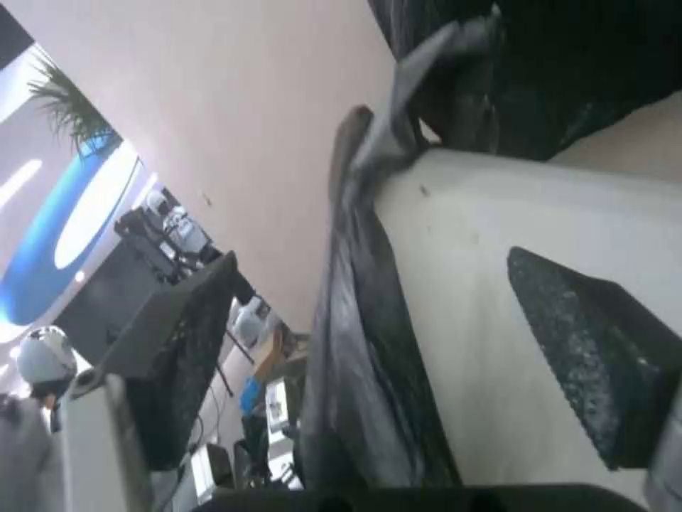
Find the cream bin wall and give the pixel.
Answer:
[483, 284]

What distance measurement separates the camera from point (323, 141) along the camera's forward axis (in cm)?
56.8
